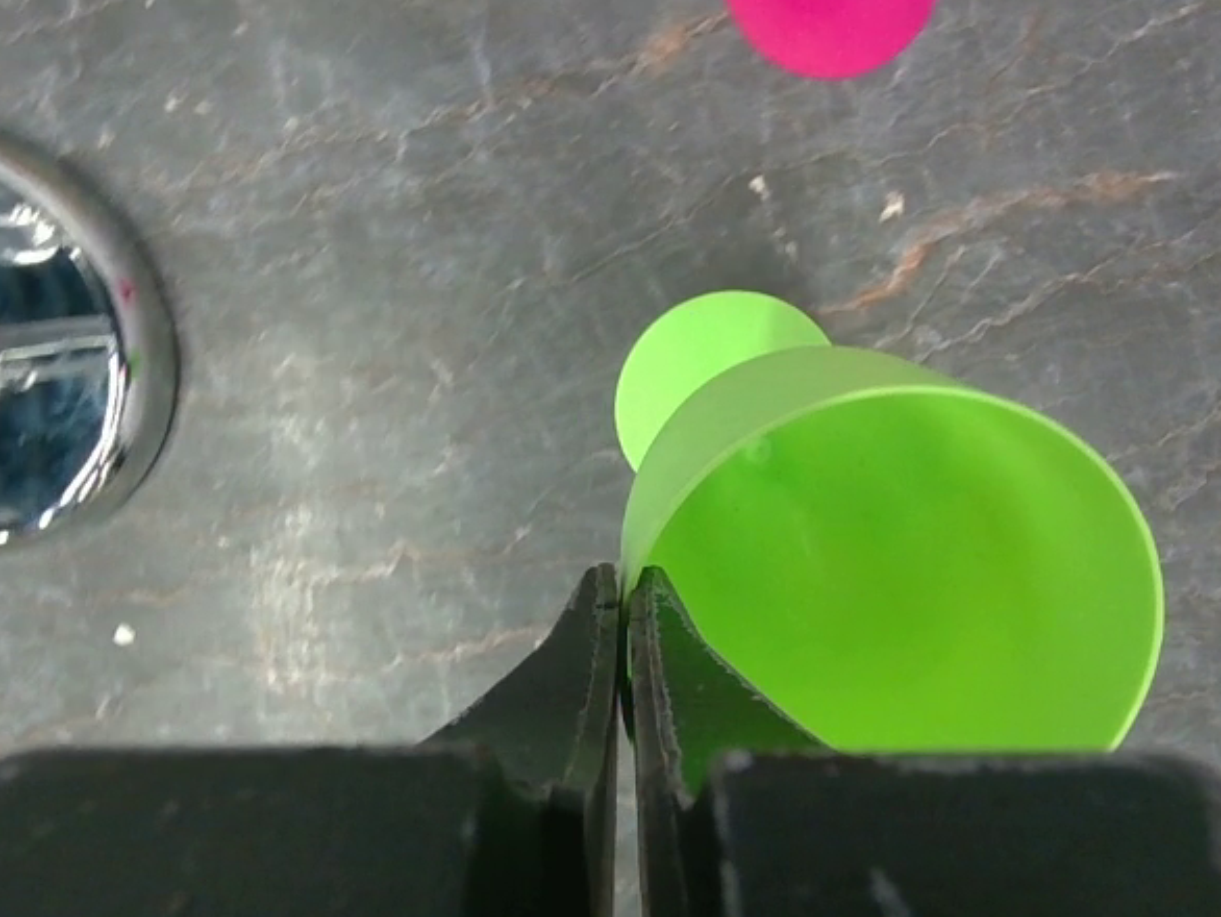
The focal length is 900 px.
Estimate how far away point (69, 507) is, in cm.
31.7
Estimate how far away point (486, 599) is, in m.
0.340
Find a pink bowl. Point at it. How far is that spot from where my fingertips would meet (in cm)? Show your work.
Where the fingertips would meet: pixel (628, 584), depth ≈ 14.9 cm
Pink bowl: pixel (826, 23), depth ≈ 30.2 cm
Forward = object depth - fingertip depth = 30.2 - 14.9 = 15.3 cm
Right of the fingertips ≈ 6.5 cm
Down from the fingertips ≈ -17.1 cm
Straight-line distance = sqrt(forward^2 + right^2 + down^2) = sqrt(15.3^2 + 6.5^2 + (-17.1)^2) = 23.8 cm
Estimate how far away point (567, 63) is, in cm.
30.4
